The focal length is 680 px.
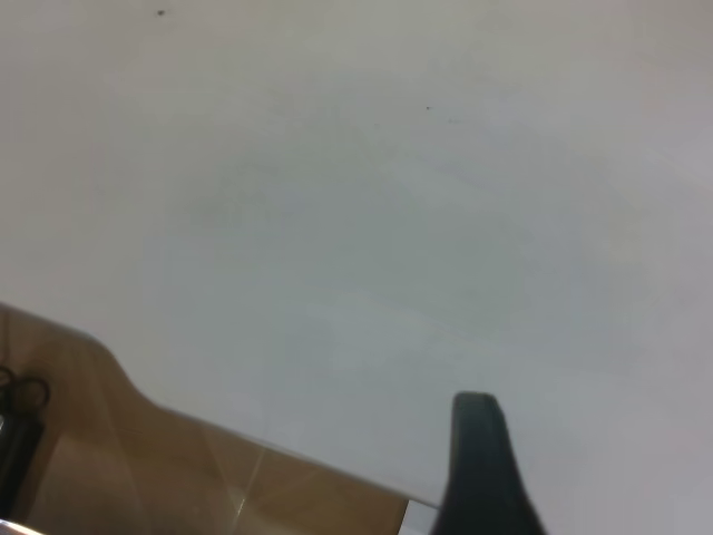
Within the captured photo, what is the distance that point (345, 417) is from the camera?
409 millimetres

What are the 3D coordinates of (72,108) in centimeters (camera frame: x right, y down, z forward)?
(-19.5, -11.6, 48.1)

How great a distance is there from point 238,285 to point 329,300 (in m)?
0.059

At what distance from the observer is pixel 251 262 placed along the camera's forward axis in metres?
0.443

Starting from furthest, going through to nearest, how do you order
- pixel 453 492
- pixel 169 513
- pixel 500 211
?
pixel 500 211, pixel 169 513, pixel 453 492

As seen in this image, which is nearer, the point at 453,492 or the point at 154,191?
the point at 453,492

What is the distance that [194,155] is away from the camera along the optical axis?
18.57 inches

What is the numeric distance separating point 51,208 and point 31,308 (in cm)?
6.9

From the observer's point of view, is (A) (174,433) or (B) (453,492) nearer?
(B) (453,492)

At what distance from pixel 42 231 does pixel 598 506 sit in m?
0.384

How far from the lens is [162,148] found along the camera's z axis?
47.3 cm

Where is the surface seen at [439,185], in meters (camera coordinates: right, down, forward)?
(0.062, -0.061, 0.472)

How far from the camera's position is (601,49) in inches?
20.51

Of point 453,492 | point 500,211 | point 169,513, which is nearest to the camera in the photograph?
point 453,492

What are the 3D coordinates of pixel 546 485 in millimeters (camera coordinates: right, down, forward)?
(115, 125, 401)

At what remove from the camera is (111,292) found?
0.431 metres

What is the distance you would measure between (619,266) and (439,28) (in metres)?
0.225

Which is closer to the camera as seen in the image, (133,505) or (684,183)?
(133,505)

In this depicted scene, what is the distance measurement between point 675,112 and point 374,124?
22.2 cm

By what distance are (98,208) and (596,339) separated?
0.335 metres

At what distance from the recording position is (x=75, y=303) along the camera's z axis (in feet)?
1.403

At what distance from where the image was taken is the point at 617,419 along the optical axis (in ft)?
1.366

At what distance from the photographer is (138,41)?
50.5 centimetres
